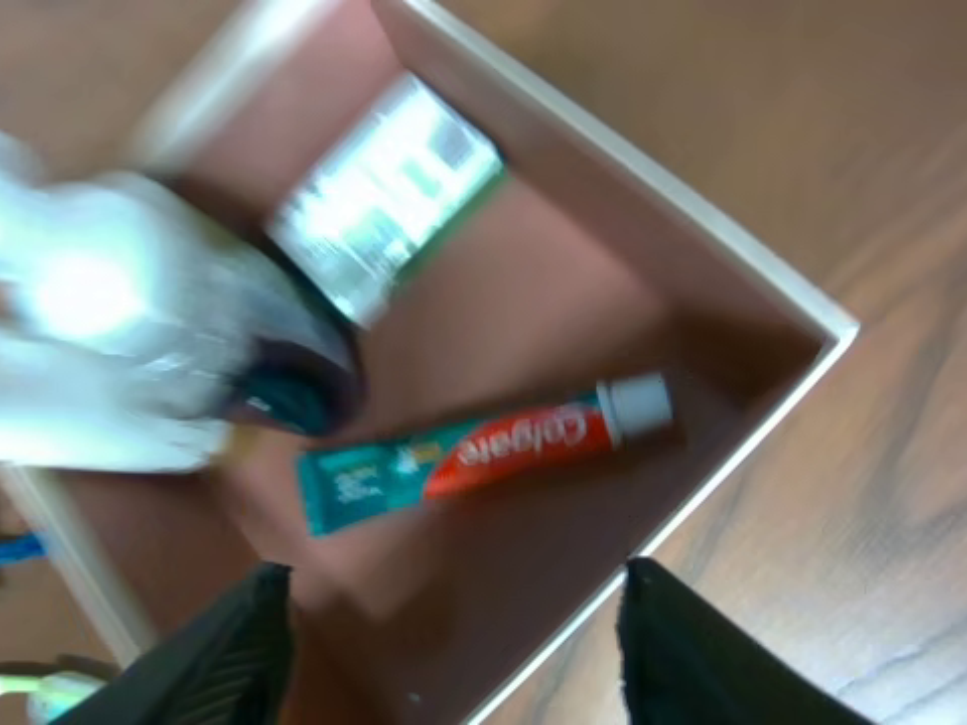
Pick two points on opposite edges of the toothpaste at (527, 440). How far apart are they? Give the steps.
True size ≈ 14.2 cm
Edge pixels: (304, 496), (669, 405)
Size in pixels = √((669 - 304)² + (496 - 405)²) = 376 px
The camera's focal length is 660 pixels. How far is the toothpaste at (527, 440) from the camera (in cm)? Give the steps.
Depth = focal length × true size / size in pixels = 660 × 14.2 / 376 = 24.9 cm
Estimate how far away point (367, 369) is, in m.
0.27
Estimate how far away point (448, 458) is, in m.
0.24
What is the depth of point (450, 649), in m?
0.24
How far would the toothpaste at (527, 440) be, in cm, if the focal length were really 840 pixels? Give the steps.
Depth = focal length × true size / size in pixels = 840 × 14.2 / 376 = 31.7 cm
